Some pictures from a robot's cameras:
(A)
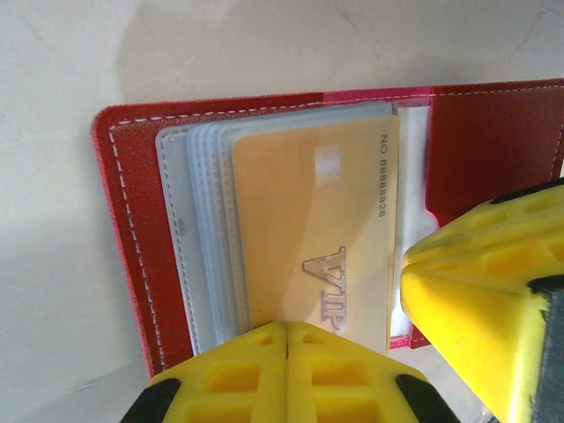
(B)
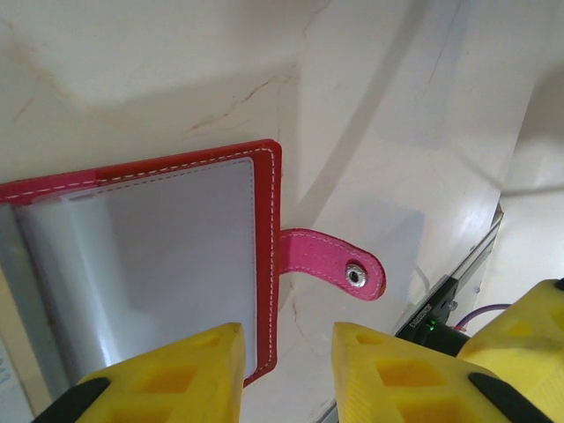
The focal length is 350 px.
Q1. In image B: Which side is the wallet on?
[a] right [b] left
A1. [b] left

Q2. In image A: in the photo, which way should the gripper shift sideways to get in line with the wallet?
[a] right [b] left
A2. [a] right

